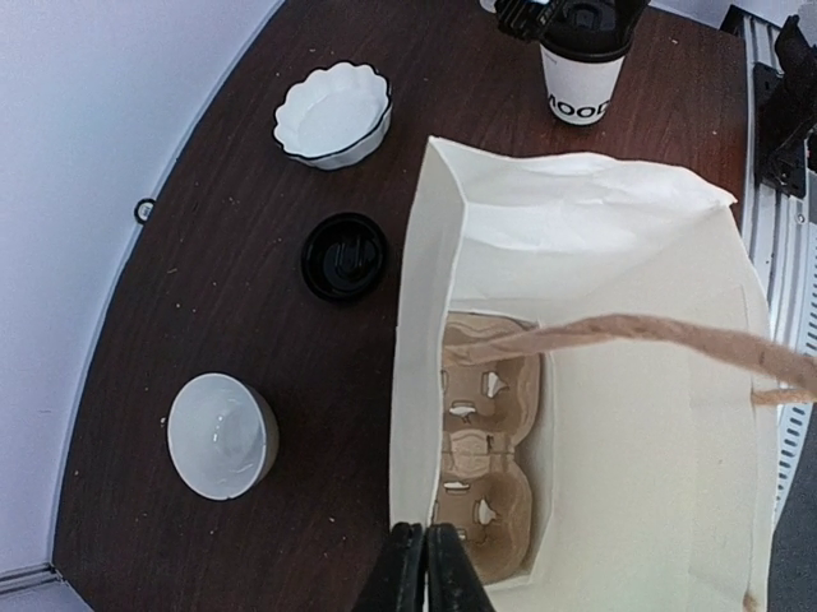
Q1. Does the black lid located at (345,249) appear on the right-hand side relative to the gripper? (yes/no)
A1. no

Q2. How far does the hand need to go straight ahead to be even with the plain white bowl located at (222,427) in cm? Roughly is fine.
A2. 25 centimeters

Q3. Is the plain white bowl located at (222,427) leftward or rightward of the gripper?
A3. left

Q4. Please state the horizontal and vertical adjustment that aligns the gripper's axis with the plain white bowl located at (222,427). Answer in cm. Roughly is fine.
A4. left 20 centimeters and down 18 centimeters

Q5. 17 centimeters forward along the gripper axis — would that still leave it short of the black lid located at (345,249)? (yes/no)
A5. yes

